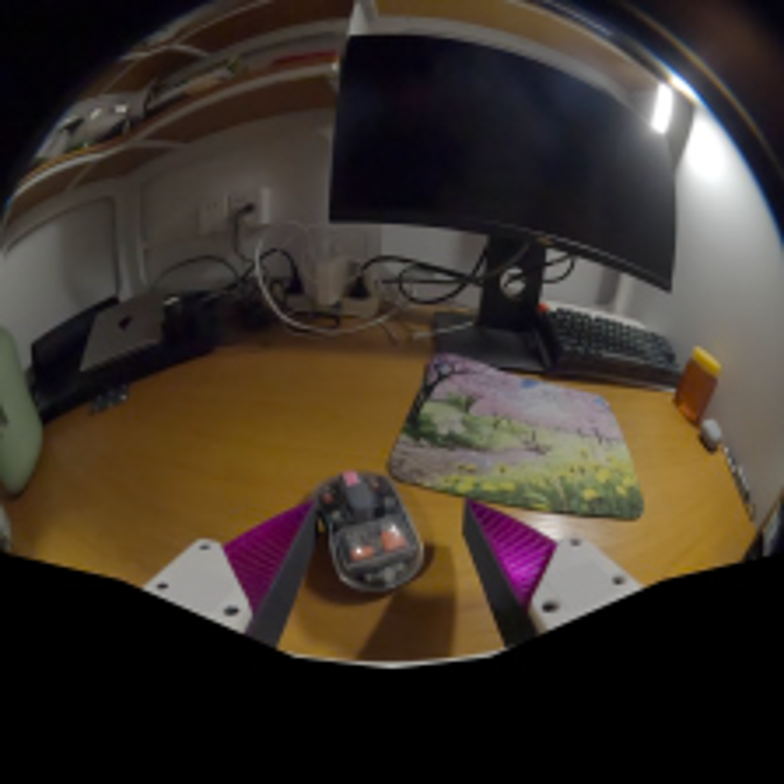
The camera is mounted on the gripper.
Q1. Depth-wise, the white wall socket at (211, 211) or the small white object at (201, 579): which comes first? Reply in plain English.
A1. For the white wall socket at (211, 211) versus the small white object at (201, 579), closer to the camera is the small white object.

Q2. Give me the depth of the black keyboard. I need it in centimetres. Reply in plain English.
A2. From the viewpoint of this photo, the black keyboard is 39.0 centimetres away.

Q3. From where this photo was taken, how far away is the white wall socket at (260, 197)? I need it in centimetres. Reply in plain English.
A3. The range from the camera to the white wall socket at (260, 197) is 49.8 centimetres.

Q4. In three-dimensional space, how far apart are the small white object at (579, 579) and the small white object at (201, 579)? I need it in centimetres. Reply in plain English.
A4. The straight-line distance between the small white object at (579, 579) and the small white object at (201, 579) is 12.4 centimetres.

